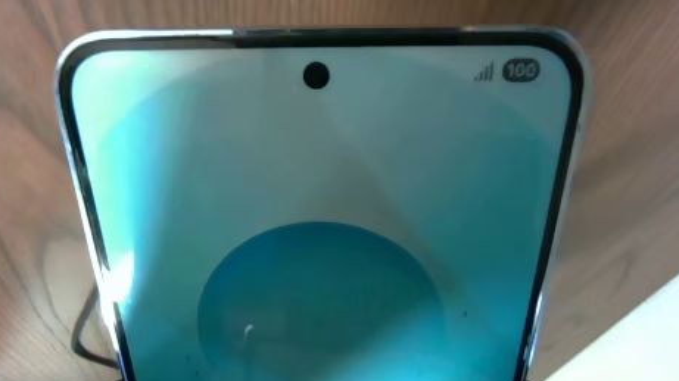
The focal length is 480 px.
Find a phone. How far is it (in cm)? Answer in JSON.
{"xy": [321, 168], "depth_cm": 7.0}
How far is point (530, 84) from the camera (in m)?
0.06
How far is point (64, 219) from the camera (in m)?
0.28
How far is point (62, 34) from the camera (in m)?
0.19
